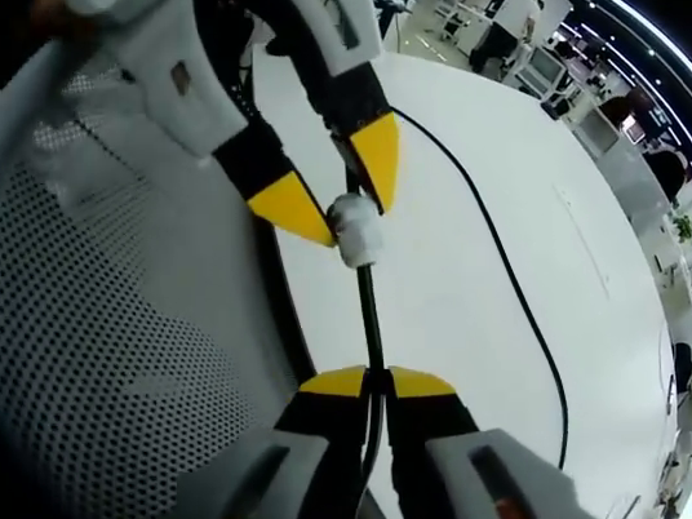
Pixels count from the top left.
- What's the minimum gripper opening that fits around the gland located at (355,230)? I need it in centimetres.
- roughly 1.9 cm
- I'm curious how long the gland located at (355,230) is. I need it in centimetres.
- roughly 3.2 cm
